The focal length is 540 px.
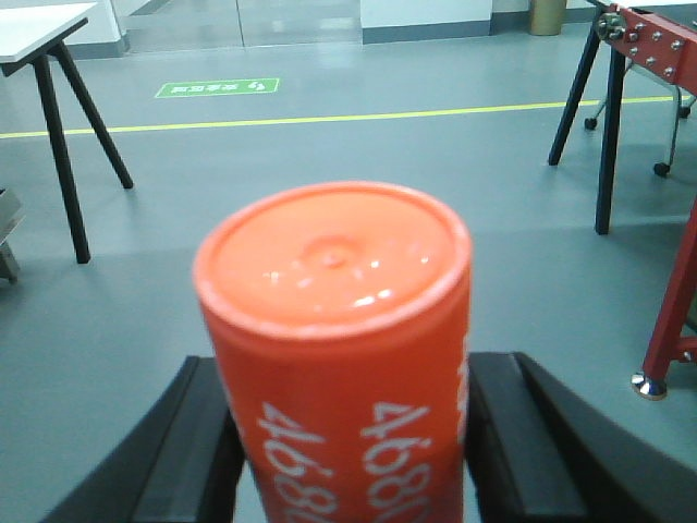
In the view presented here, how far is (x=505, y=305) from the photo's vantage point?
1.609 meters

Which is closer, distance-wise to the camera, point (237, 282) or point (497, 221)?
point (237, 282)

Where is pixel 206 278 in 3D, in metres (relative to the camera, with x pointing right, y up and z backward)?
(-0.022, -0.005, -0.084)

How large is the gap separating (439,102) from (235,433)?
309.2cm

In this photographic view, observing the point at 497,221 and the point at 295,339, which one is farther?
the point at 497,221

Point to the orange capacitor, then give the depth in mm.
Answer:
(332, 283), 79 mm

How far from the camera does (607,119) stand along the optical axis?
1854 millimetres

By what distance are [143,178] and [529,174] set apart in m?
1.697

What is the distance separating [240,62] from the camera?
388.2cm

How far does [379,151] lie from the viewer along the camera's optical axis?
8.367ft

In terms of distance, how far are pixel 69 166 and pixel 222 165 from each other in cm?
76.0

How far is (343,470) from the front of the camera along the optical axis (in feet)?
0.272

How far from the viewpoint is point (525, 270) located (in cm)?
174.1

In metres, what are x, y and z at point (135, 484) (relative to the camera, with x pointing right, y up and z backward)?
(-0.029, -0.033, -0.074)

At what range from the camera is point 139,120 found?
10.043ft

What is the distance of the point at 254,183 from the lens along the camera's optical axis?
2.348 metres

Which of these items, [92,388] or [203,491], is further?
[92,388]

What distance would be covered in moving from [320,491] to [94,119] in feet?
7.675
